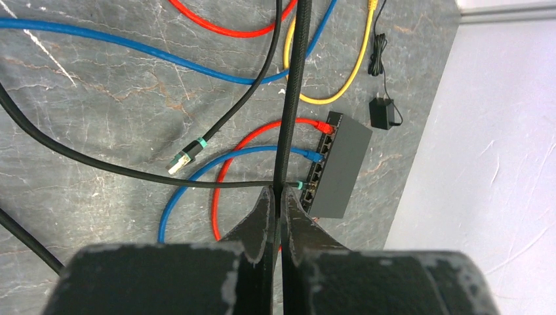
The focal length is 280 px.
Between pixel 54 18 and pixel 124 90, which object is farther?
pixel 124 90

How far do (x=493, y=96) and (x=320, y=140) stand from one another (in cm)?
49.6

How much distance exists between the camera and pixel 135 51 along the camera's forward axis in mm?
230

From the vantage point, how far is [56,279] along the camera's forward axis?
233 millimetres

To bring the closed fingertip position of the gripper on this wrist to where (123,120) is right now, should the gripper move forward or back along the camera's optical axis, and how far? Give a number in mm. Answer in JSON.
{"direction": "forward", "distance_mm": 87}

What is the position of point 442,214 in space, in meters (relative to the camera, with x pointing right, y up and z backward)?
(0.390, -0.136, -0.686)

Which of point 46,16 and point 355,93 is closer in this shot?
point 46,16

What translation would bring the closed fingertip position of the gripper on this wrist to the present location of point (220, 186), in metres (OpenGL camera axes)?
(-0.063, -0.011, -0.151)

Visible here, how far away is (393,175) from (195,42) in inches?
20.95

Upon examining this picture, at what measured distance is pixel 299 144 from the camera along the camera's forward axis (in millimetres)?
398

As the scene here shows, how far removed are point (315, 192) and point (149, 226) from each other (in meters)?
0.224

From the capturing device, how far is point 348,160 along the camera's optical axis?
450mm

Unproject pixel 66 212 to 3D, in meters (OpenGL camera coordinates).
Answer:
(-0.173, -0.043, -0.226)

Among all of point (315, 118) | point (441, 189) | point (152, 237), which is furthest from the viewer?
point (441, 189)

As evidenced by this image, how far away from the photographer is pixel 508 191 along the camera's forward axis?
60.9 centimetres

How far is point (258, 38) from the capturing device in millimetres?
305

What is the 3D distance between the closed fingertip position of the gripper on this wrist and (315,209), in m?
0.285

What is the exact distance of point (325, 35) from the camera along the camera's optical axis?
0.375 metres

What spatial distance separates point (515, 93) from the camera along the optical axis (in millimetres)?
621

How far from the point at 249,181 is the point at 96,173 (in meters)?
0.158

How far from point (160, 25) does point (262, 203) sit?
20.0cm

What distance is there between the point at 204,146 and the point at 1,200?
14.8cm

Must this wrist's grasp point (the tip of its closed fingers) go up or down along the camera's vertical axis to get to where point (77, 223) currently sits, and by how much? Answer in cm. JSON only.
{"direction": "down", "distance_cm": 3.5}

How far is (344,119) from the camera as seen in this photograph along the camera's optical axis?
16.23 inches

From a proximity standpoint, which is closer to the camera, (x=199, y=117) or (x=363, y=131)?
(x=199, y=117)

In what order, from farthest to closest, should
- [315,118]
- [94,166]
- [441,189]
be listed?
[441,189], [315,118], [94,166]

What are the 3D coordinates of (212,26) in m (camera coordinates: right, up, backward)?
(-0.066, 0.123, -0.264)
